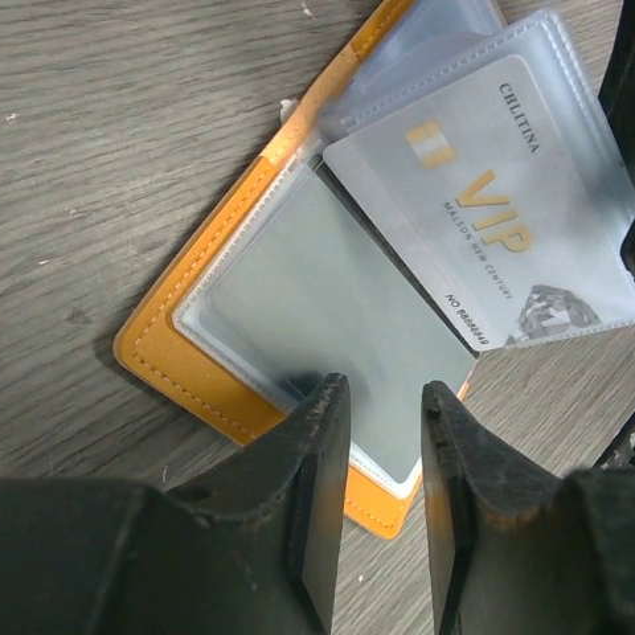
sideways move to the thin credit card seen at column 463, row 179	right 2 cm
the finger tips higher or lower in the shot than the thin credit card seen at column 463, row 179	lower
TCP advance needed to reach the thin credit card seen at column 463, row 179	3 cm
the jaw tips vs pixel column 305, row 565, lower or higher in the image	higher
